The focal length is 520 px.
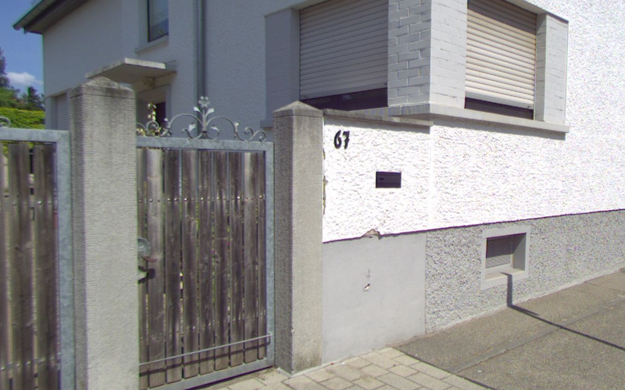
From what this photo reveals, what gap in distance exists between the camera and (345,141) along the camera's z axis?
150 inches

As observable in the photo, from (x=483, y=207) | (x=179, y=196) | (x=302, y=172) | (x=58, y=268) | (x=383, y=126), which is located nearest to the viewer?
(x=58, y=268)

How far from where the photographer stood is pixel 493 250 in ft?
17.8

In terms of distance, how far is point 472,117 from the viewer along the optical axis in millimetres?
4675

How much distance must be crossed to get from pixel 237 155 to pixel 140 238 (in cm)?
87

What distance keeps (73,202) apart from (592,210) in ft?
20.2

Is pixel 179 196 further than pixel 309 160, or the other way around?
pixel 309 160

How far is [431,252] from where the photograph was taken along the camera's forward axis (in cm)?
449

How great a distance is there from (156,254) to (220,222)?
0.44 meters

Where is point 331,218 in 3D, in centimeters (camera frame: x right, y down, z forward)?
(15, 17, 377)

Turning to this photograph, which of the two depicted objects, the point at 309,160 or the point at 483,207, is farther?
the point at 483,207

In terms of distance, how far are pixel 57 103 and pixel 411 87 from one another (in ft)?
40.8

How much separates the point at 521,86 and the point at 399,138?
2259 millimetres

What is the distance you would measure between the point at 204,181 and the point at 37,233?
3.07ft

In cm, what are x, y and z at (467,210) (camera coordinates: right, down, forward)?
(147, 15, 479)

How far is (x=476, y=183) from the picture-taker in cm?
487

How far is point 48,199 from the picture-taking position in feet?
9.51

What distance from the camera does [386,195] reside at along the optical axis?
4.10 meters

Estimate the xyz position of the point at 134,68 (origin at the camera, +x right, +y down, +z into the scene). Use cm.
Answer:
(-253, -177, 791)

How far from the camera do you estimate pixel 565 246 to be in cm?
605

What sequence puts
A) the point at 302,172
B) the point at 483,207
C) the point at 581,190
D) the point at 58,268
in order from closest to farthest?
the point at 58,268 → the point at 302,172 → the point at 483,207 → the point at 581,190

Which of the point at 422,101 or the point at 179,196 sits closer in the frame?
the point at 179,196

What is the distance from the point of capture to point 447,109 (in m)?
4.44
